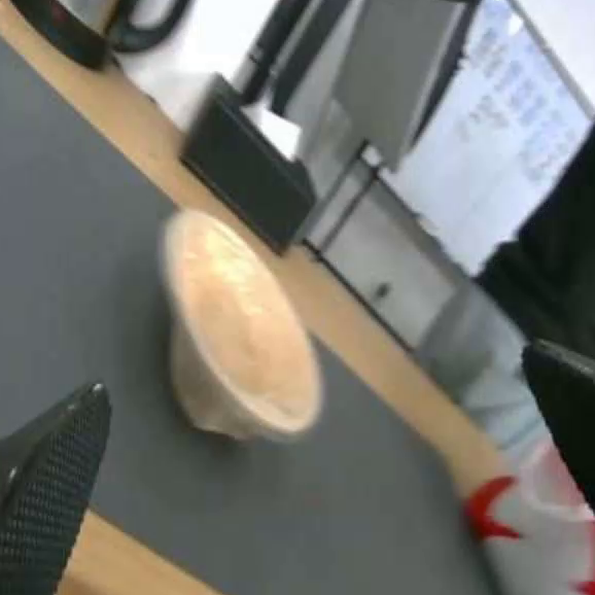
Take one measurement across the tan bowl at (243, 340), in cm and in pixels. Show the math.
Actual size ≈ 18.0 cm
Edges: (235, 233), (251, 435)
Apparent size = √((251 - 235)² + (435 - 233)²) = 203 px
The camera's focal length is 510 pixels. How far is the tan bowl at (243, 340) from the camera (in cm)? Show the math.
Depth = focal length · actual size / apparent size = 510 · 18.0 / 203 = 45.2 cm
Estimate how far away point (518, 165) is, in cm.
276.3
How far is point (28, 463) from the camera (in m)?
0.09
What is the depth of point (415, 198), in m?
2.87
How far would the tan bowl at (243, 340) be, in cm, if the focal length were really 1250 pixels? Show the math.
Depth = focal length · actual size / apparent size = 1250 · 18.0 / 203 = 110.8 cm
